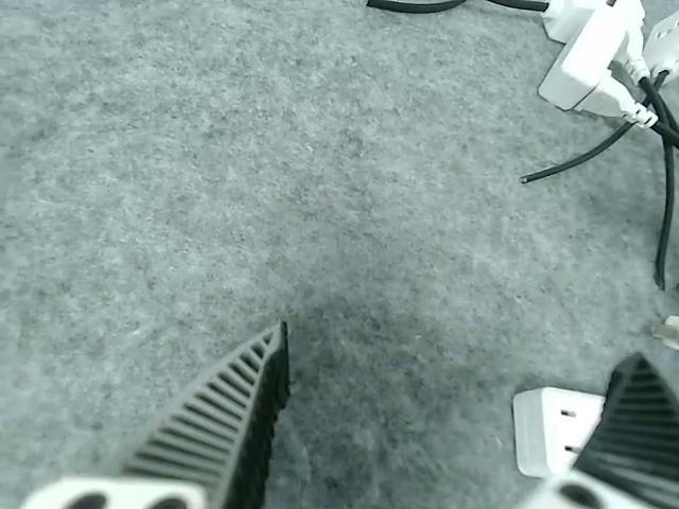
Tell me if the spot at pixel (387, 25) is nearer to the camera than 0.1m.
No.
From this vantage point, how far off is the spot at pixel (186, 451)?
0.085m.
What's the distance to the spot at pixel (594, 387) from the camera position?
0.200m.
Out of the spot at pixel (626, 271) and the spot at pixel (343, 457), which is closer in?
The spot at pixel (343, 457).
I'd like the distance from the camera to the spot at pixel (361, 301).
0.184m.
